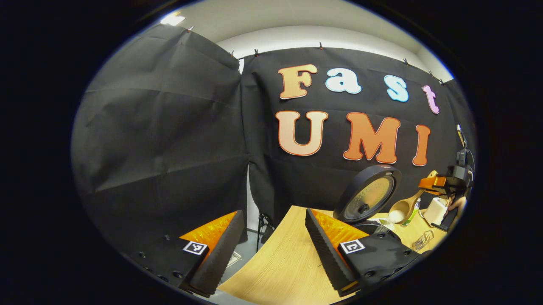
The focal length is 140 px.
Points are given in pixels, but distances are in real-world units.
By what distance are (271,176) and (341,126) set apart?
0.687 meters

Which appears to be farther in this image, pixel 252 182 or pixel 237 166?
pixel 252 182

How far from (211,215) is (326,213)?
0.704 metres

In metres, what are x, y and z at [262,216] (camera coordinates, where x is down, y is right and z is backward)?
(0.656, -0.085, -1.133)

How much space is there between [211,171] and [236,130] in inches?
15.35

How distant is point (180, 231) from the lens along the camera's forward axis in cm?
46.1

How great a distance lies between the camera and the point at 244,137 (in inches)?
40.15

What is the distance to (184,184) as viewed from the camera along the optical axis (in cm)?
52.0

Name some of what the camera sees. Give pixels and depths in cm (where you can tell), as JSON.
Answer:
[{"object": "rice cooker", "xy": [369, 203], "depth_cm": 34.5}, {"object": "bench", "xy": [280, 262]}]

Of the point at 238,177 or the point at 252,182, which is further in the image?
the point at 252,182

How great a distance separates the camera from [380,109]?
1.943ft

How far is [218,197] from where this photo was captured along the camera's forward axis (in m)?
0.736

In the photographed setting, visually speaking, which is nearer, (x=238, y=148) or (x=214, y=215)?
(x=214, y=215)

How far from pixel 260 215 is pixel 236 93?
3.941 feet

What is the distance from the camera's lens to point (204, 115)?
0.640m

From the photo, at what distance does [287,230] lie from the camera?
0.583m

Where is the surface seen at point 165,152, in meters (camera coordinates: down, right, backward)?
(-0.008, -0.444, -0.439)

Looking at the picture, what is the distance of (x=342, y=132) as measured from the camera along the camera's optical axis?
28.07 inches
